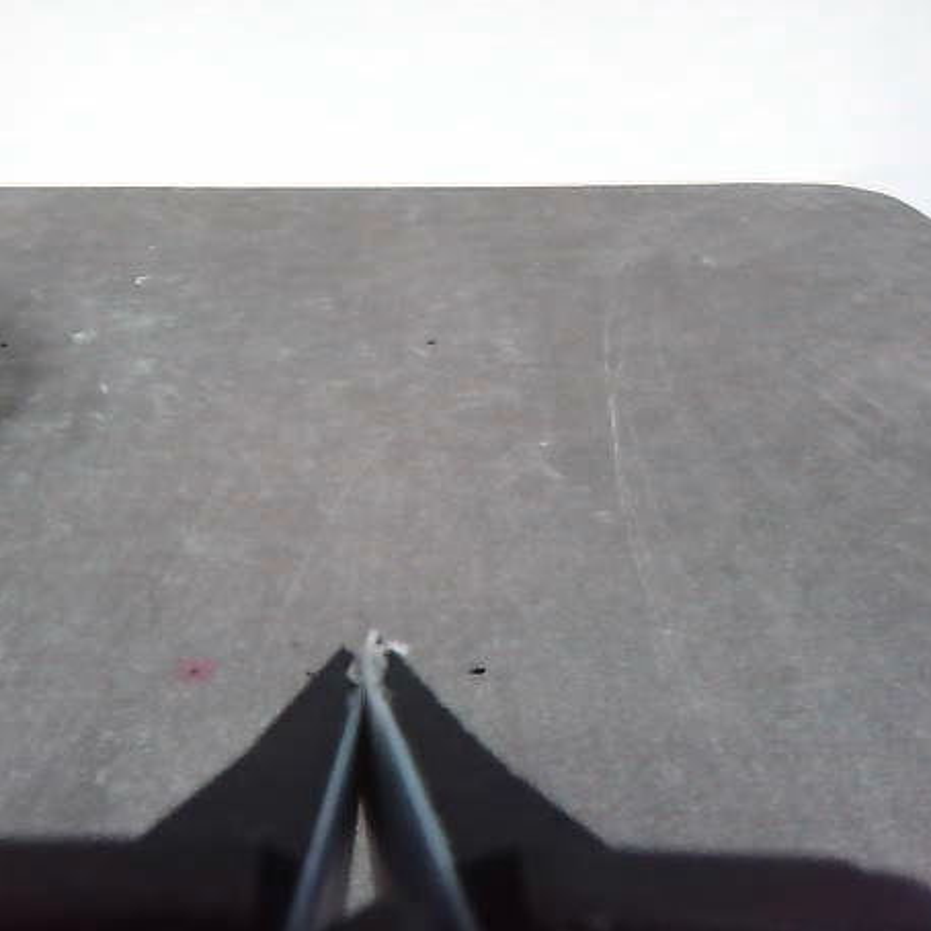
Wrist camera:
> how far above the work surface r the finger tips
I'd estimate 0.115 m.
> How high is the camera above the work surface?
The camera is at 0.208 m.
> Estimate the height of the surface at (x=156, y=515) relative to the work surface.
Its height is 0.000 m.
